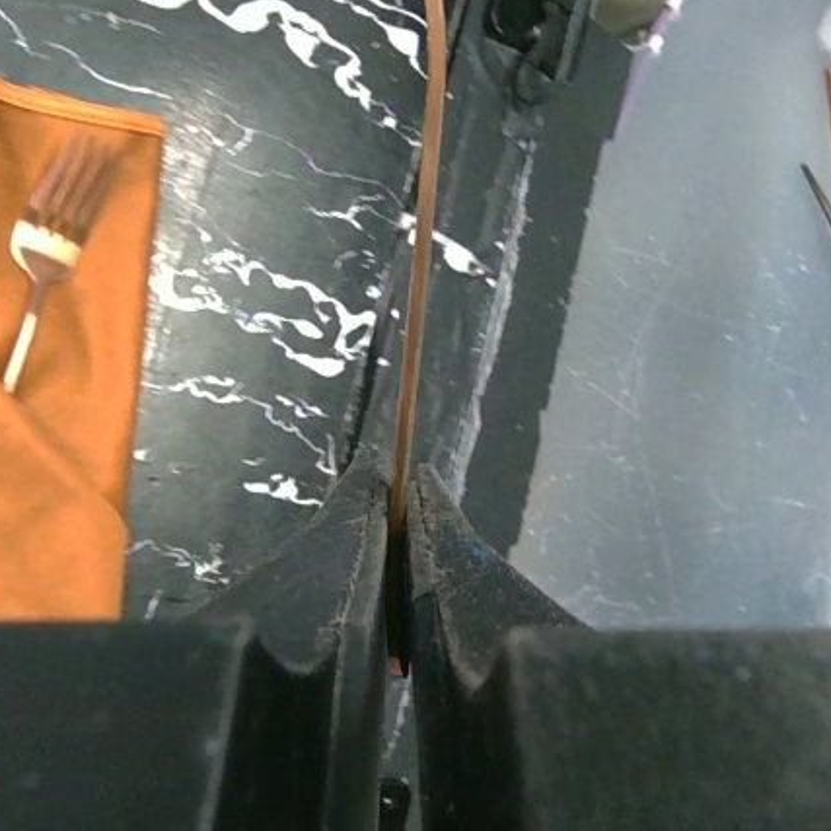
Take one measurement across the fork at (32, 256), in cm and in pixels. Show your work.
True size ≈ 2.5 cm
Edge pixels: (11, 246), (70, 275)
Size in the image = √((70 - 11)² + (275 - 246)²) = 66 px
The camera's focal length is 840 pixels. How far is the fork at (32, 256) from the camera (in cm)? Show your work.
Depth = focal length · true size / size in the image = 840 · 2.5 / 66 = 31.8 cm
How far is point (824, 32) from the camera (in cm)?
66.5
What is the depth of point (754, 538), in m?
0.622
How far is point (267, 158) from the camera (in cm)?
40.1
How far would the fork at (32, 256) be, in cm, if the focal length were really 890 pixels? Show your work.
Depth = focal length · true size / size in the image = 890 · 2.5 / 66 = 33.7 cm
